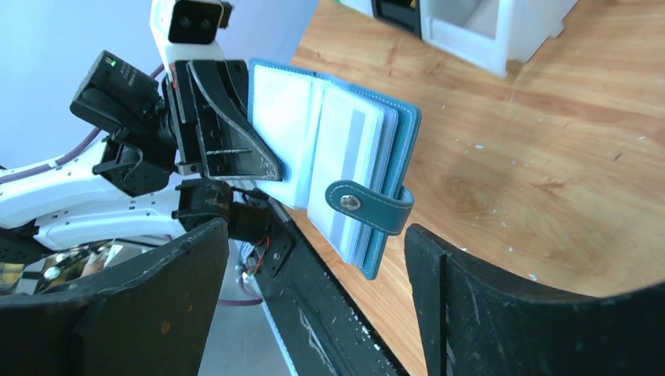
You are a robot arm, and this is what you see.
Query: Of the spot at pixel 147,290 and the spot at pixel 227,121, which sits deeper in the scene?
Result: the spot at pixel 227,121
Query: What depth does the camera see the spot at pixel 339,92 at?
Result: 186 mm
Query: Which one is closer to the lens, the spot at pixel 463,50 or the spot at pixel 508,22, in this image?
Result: the spot at pixel 508,22
